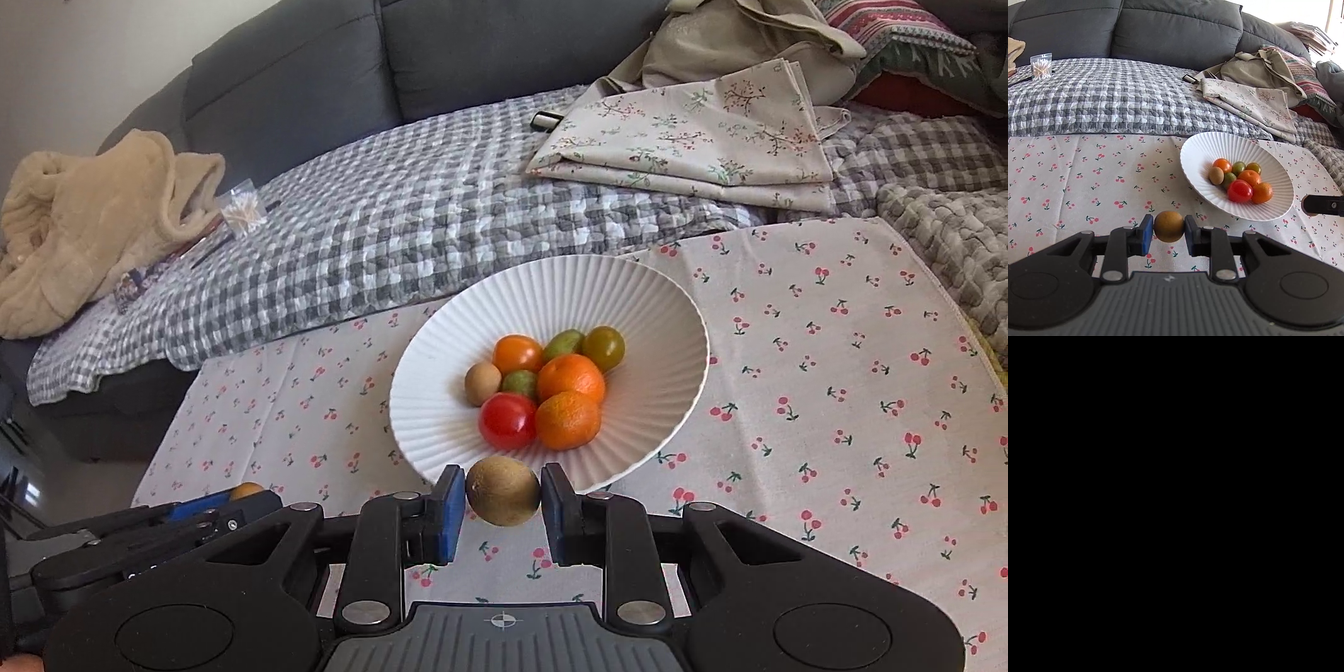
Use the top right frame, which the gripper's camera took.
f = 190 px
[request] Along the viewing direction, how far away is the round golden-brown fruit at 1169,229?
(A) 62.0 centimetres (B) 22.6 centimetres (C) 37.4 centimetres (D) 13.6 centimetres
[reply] (D) 13.6 centimetres
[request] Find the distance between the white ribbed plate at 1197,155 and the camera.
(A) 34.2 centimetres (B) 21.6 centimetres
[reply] (A) 34.2 centimetres
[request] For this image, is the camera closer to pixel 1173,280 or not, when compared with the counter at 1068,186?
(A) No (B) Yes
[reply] (B) Yes
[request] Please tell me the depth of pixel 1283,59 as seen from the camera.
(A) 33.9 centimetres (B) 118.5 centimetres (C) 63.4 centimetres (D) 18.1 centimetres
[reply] (C) 63.4 centimetres
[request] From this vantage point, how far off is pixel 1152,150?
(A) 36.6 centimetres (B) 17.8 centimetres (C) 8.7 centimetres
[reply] (A) 36.6 centimetres
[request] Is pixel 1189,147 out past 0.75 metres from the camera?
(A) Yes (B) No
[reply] (B) No
